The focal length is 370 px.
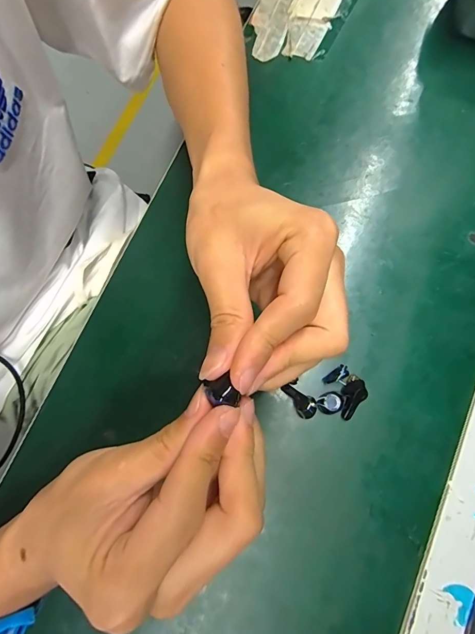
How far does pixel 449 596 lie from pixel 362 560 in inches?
2.43

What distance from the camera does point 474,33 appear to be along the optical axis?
1.080ft

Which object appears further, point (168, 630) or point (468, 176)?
point (468, 176)

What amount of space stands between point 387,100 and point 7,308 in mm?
417

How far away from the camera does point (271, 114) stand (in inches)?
13.21

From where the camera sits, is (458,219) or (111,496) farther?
(458,219)

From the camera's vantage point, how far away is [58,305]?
42.2 centimetres

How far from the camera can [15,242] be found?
0.340m

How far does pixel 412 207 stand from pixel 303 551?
281 millimetres

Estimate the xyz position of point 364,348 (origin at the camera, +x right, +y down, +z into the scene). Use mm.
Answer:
(100, 25, 285)

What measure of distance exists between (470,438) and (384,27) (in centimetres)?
37.7

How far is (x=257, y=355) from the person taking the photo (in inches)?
5.99

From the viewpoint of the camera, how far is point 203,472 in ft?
0.481

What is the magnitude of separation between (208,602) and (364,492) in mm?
131

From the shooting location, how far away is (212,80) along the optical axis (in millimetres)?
250

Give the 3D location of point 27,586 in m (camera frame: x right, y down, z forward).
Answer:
(-0.102, 0.132, 0.182)

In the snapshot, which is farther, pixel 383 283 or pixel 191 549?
pixel 383 283

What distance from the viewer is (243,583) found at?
0.249 m

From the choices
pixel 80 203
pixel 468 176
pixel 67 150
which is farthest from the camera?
pixel 80 203

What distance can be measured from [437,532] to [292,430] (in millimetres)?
121

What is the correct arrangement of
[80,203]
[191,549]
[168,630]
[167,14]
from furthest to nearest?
[80,203] → [167,14] → [168,630] → [191,549]

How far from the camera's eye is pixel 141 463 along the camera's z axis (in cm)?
16.5

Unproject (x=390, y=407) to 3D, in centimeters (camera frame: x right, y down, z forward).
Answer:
(11.6, 6.8, 27.3)
